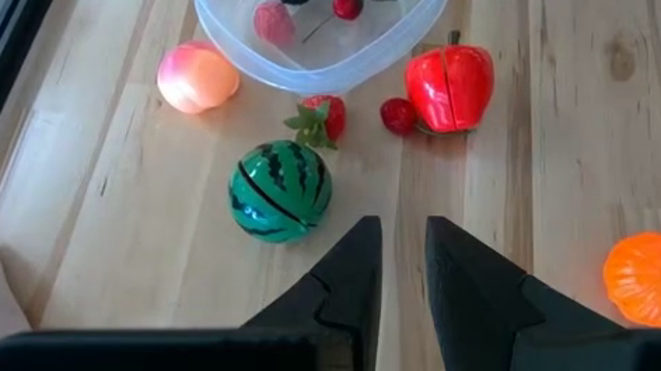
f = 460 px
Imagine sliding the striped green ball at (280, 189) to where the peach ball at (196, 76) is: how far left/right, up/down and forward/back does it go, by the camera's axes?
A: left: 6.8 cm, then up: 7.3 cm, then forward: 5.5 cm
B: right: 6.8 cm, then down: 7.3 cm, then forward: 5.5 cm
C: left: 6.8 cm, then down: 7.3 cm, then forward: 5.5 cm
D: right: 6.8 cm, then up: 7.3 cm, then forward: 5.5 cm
A
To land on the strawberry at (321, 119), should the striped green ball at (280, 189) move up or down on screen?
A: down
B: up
B
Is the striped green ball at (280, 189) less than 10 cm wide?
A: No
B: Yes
B
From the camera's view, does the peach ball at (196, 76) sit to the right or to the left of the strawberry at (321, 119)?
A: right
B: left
B
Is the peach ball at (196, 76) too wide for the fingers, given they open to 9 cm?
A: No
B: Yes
A
